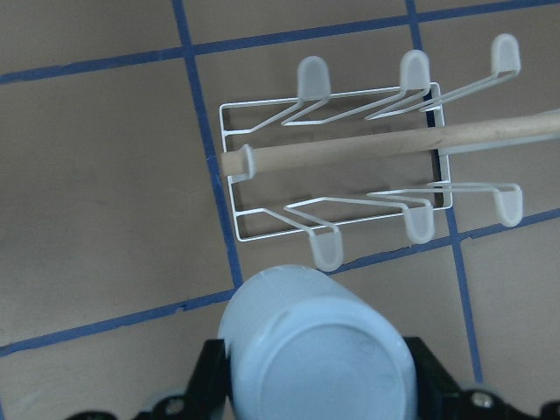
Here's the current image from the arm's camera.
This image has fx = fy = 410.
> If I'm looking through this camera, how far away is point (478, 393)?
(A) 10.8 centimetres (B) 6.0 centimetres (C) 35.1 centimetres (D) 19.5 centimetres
A
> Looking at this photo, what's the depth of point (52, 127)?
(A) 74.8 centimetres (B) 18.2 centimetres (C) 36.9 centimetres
C
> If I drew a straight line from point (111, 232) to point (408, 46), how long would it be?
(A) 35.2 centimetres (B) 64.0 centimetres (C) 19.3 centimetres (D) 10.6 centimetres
A
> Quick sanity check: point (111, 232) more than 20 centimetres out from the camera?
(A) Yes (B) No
A
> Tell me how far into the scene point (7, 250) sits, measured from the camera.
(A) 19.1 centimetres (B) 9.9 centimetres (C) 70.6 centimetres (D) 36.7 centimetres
D
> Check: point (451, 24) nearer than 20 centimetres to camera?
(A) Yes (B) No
B
